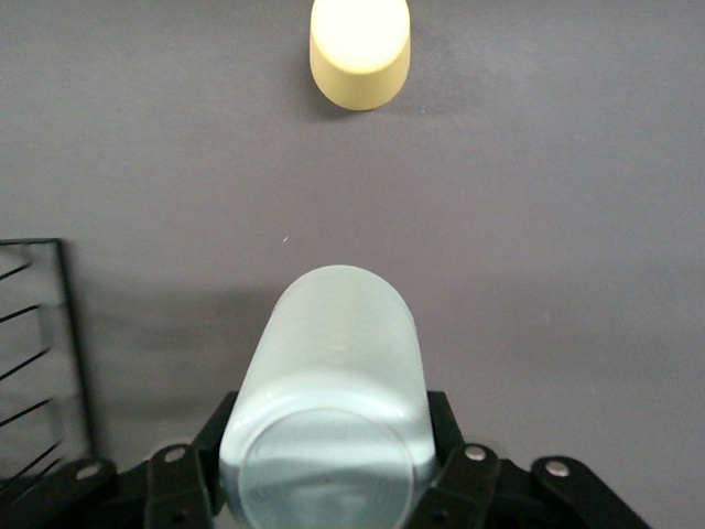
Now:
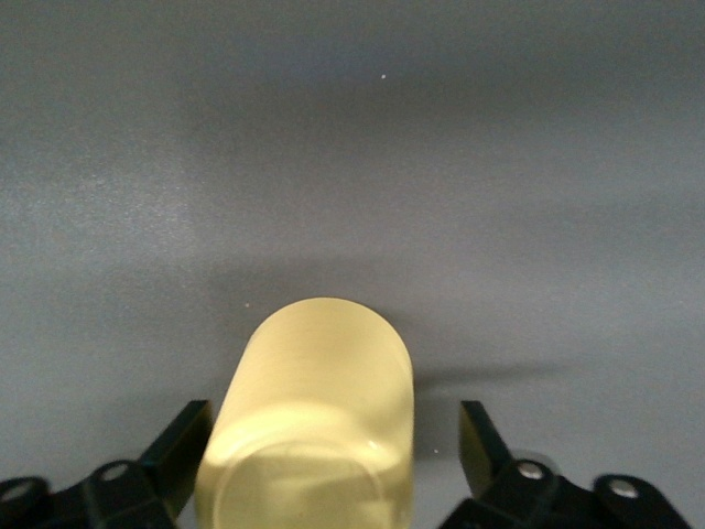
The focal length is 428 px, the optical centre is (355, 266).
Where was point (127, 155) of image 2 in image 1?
out of view
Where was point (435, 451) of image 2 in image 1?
[421, 108]
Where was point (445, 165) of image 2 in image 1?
out of view
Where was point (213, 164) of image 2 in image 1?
out of view
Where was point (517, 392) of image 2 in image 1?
[470, 74]
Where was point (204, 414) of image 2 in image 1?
on the gripper
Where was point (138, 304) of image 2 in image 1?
out of view
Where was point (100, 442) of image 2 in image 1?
[227, 86]
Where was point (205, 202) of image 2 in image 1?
out of view
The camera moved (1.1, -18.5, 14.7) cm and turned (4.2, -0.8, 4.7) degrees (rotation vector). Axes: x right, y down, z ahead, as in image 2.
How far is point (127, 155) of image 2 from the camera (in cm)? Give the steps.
In image 1: out of view, so can't triangulate
Estimated depth ≈ 17.2 cm
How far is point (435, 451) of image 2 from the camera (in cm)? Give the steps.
In image 1: (421, 108)
Lens distortion: small
Corrected for the turn = (421, 108) rotated by (-4.2, 0.8, -4.7) degrees = (414, 138)
Disparity in y = 138 - 451 = -313 px
Pixels from centre = 138 - 266 = -128 px
Depth = (focal length × move down - pixels from centre × move ahead) / disparity = (428 × (-18.5) - (-128) × 14.7) / (-313) = (-7918 - (-1881.6)) / (-313) = -6036.4 / (-313) = 19.3 cm
